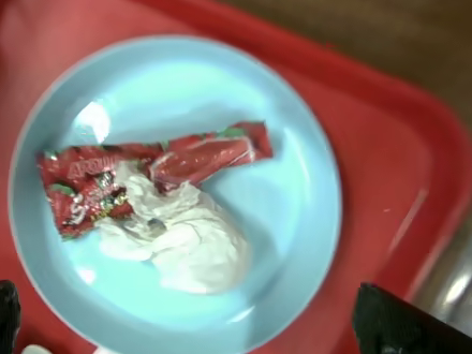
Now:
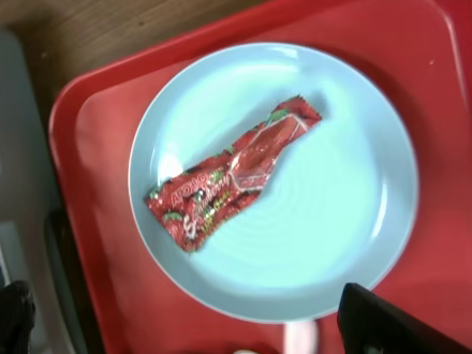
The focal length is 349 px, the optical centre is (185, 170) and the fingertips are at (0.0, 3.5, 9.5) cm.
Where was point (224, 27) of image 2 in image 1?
[242, 26]
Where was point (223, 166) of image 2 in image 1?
[147, 159]
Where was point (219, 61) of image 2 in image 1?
[214, 54]
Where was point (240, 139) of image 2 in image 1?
[181, 139]
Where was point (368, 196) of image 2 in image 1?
[262, 276]
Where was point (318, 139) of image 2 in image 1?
[256, 178]
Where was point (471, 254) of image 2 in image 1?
out of view
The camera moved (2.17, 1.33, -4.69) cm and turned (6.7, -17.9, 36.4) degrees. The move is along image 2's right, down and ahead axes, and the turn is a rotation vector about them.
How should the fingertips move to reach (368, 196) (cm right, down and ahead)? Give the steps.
Same point in image 1: (262, 276)
Lens distortion: small
Corrected for the turn = (262, 276) rotated by (-6.7, 17.9, -36.4) degrees = (463, 222)
Disparity in x = 463 - 368 = 95 px
Pixels from centre = 463 - 185 = 278 px
Depth = (focal length * move right - pixels from centre * move ahead) / disparity = (349 * 2.17 - 278 * (-4.69)) / 95 = (757.33 - (-1303.82)) / 95 = 2061.15 / 95 = 21.7 cm
Right of the camera = (x - centre x) * depth / focal length = (368 - 185) * 21.7 / 349 = 11.4 cm
Down from the camera = (y - centre y) * depth / focal length = (196 - 170) * 21.7 / 349 = 1.6 cm
Offset = (right, down, depth) - fingertips = (11.4, 1.6, 21.7) - (0.0, 3.5, 9.5) = (11.4, -1.9, 12.2) cm
Would closing now pinch that exact spot? no
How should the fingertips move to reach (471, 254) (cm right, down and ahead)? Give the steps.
Same point in image 1: out of view, so can't triangulate
Depth by eye ≈ 20.9 cm
Right of the camera ≈ 17.4 cm
Down from the camera ≈ 5.1 cm
Offset = (right, down, depth) - fingertips = (17.4, 5.1, 20.9) - (0.0, 3.5, 9.5) = (17.4, 1.6, 11.4) cm
Would closing now pinch that exact spot? no
